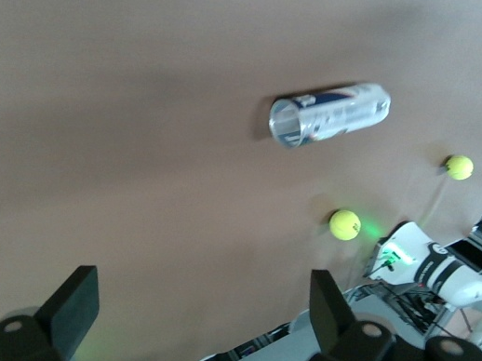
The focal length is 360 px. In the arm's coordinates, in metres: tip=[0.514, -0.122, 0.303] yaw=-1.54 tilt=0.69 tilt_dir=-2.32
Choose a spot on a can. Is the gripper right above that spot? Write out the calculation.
Can: pixel (303, 120)
Where the gripper would land: (72, 84)
Error right in the image ~ 0.304 m
Error up in the image ~ -0.109 m
Image right, in the arm's axes = (cos(yaw), sin(yaw)) = (cos(-1.54), sin(-1.54)) = (0.031, -1.000)
Image up, in the arm's axes = (-sin(yaw), cos(yaw)) = (1.000, 0.031)
Move = error right * image right + error up * image up = 0.304 * (0.031, -1.000) + (-0.109) * (1.000, 0.031) = (-0.100, -0.307) m
Goal = tip + move = (0.514, -0.122) + (-0.100, -0.307) = (0.414, -0.429) m
Distance to move = sqrt((-0.100)**2 + (-0.307)**2) = 0.323 m
Lined up (within 0.02 m)? 0.323 >= 0.02, so no
